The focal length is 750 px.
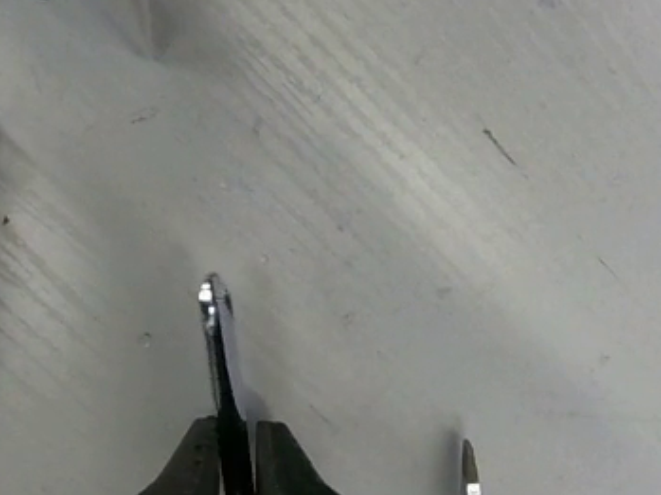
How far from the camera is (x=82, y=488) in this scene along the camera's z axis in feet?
0.46

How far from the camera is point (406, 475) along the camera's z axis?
15.6cm

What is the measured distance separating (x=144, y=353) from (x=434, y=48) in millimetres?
77

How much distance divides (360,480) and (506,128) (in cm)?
7.6

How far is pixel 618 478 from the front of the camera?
0.549 feet

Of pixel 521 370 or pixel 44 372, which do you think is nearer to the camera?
pixel 44 372

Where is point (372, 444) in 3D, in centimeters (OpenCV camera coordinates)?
(0.9, 4.1, 15.3)

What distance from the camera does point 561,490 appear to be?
16.5cm

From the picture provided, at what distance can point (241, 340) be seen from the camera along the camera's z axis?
0.14m

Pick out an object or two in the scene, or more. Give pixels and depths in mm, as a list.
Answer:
- screwdriver (220, 346): 137 mm
- table (480, 90): 144 mm

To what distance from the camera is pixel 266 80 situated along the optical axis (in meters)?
0.14

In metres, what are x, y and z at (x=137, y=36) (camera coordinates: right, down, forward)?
(-0.033, -0.036, 0.129)

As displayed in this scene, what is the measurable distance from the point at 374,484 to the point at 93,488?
0.06m

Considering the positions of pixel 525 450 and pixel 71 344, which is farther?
pixel 525 450

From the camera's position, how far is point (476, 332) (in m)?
0.15

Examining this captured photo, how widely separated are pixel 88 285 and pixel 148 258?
0.01 meters

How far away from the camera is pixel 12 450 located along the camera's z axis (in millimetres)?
137
